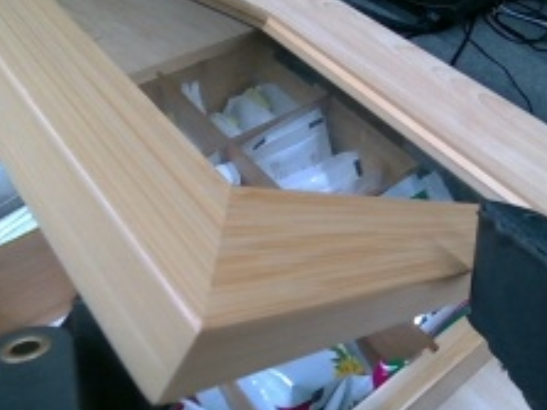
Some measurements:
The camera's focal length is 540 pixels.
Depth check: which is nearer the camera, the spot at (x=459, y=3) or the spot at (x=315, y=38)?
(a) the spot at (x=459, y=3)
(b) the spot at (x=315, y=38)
b
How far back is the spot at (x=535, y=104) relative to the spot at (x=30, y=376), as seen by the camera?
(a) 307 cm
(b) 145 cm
b
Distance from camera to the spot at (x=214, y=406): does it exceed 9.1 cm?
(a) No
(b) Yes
b
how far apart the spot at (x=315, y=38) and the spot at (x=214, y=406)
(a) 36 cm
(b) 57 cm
a
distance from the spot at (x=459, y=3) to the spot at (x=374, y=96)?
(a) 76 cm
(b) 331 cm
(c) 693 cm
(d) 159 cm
d
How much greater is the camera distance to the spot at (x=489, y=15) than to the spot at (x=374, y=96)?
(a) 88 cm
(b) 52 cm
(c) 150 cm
c
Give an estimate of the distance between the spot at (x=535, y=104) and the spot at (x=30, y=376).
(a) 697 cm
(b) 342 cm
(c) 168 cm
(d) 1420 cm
c
